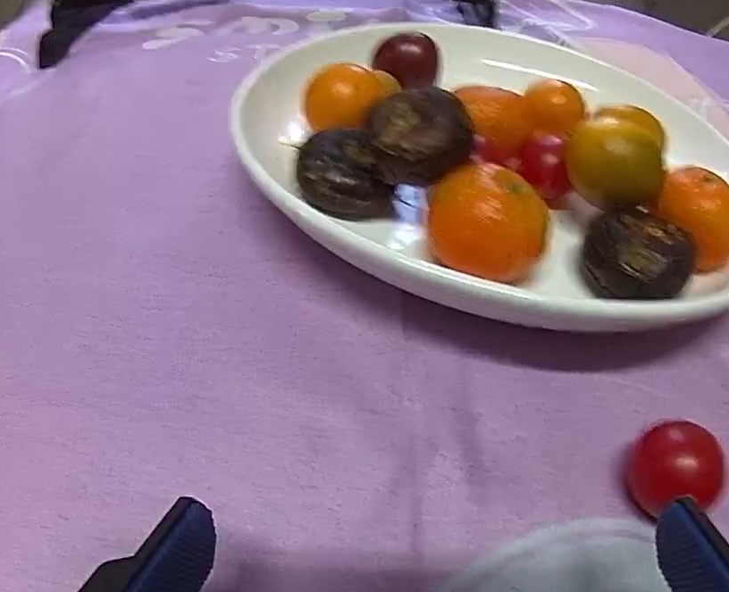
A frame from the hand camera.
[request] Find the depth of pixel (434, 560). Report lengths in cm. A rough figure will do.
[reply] Roughly 13 cm from the viewpoint.
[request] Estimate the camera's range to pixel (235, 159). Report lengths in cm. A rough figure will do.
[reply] Looks like 25 cm.
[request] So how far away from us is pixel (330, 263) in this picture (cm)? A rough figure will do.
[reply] Roughly 20 cm.
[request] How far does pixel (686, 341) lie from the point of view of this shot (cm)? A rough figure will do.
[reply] It's about 19 cm away.
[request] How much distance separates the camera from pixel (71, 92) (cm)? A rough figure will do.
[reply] It's about 30 cm away.
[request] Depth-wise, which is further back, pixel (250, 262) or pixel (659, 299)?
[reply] That's pixel (250, 262).
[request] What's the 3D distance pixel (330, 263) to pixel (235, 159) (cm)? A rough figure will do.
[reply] Just about 8 cm.
